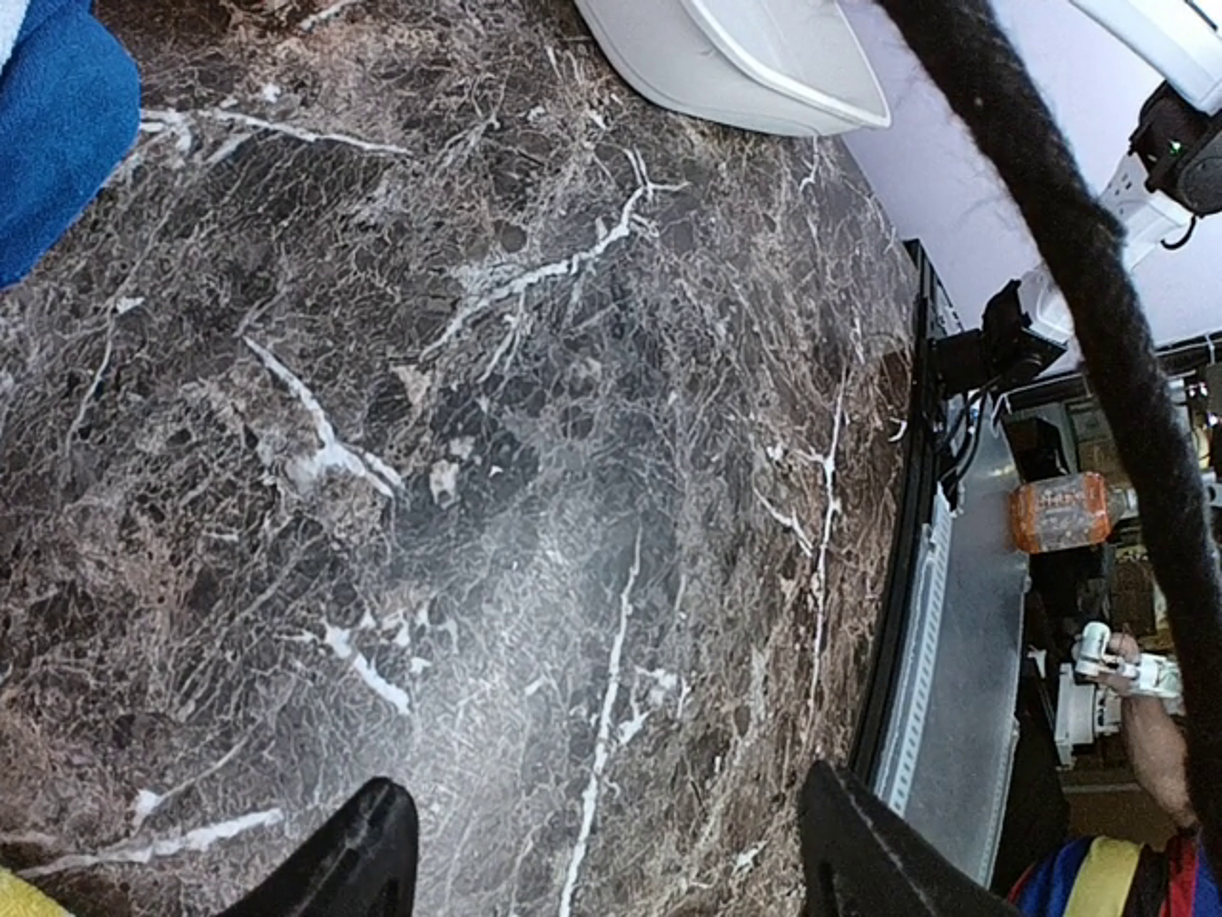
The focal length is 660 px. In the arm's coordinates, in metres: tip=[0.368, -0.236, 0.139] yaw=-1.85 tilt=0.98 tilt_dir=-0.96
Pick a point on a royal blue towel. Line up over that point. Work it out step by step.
Royal blue towel: pixel (86, 90)
Spot straight below the gripper: (333, 723)
Offset right in the image ≈ -0.115 m
Offset up in the image ≈ 0.161 m
Image right, in the arm's axes = (cos(yaw), sin(yaw)) = (cos(-1.85), sin(-1.85)) = (-0.276, -0.961)
Image up, in the arm's axes = (-sin(yaw), cos(yaw)) = (0.961, -0.276)
Move = offset right * image right + offset up * image up = -0.115 * (-0.276, -0.961) + 0.161 * (0.961, -0.276) = (0.186, 0.066) m
New position = tip + move = (0.368, -0.236) + (0.186, 0.066) = (0.554, -0.170) m
Distance to move = sqrt(0.186^2 + 0.066^2) = 0.197 m
Lined up before the move (within 0.02 m)? 0.197 >= 0.02, so no
